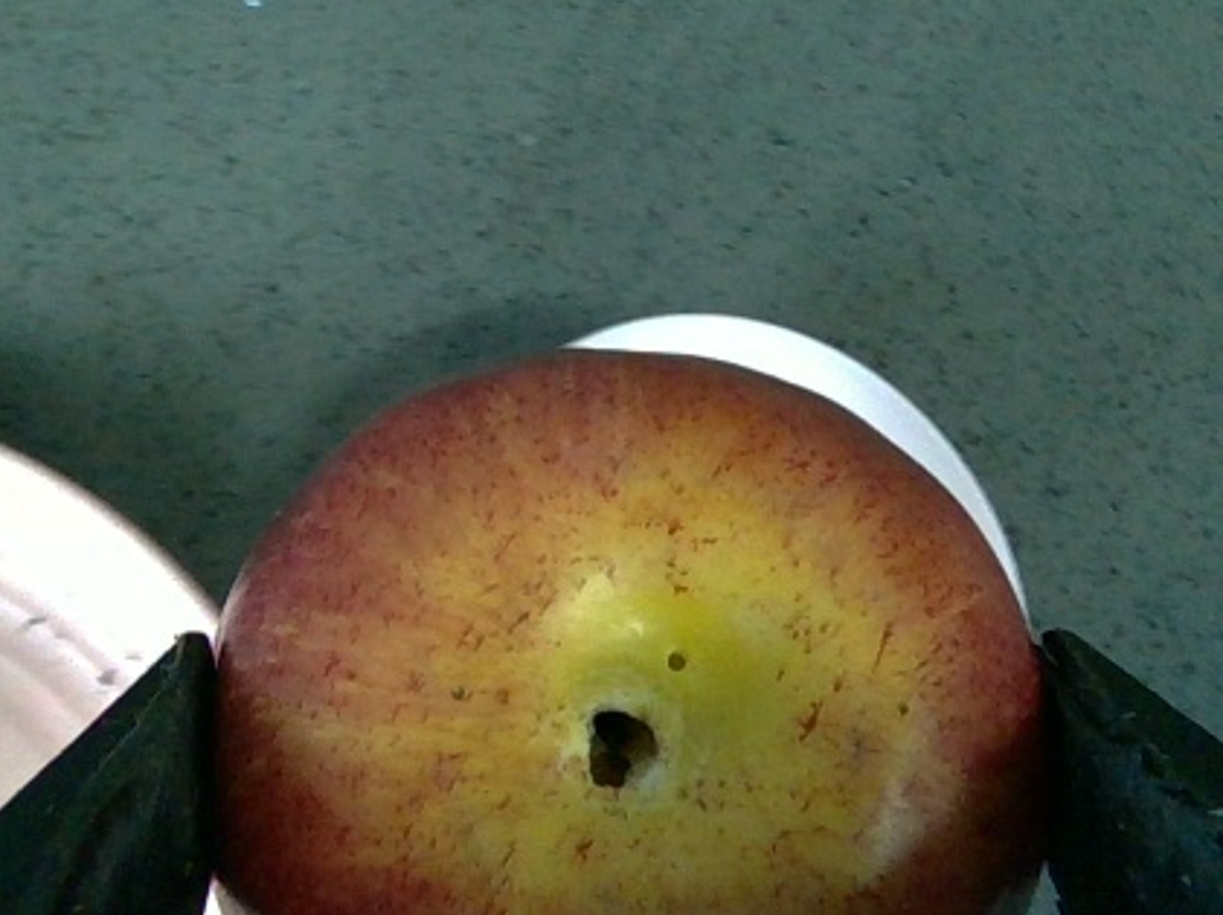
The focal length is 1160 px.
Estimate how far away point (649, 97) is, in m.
0.314
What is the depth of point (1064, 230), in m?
0.324
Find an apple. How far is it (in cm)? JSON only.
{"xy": [634, 750], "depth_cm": 8.7}
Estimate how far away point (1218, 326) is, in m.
0.322
